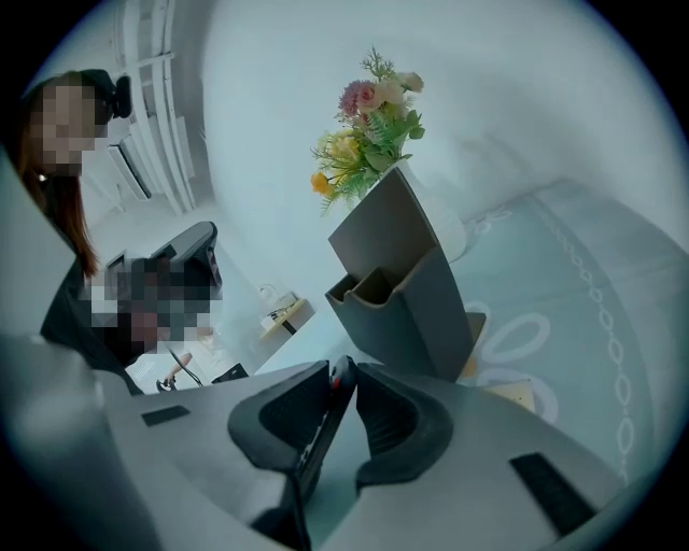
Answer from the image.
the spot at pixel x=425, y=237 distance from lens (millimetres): 110
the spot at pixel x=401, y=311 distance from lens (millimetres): 101
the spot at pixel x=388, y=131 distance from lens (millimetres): 183
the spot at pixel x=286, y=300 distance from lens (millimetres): 1820
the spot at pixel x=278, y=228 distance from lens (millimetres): 1085
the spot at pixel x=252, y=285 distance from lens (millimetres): 1892
